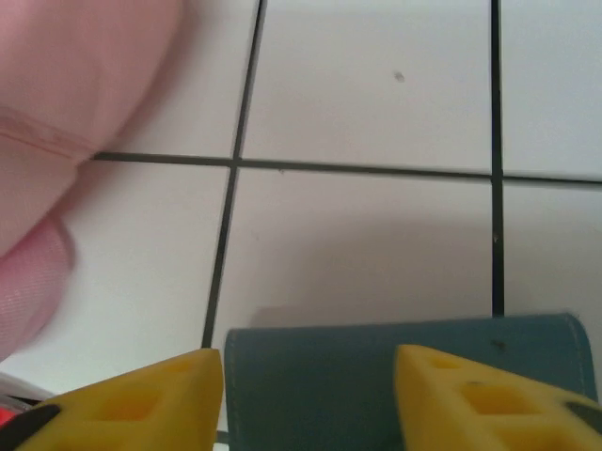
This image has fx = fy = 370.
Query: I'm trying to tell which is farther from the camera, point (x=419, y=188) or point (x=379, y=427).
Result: Point (x=419, y=188)
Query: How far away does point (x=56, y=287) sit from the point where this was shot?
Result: 0.146 meters
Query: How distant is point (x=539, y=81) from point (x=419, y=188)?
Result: 0.064 meters
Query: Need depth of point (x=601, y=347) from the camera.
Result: 0.118 meters
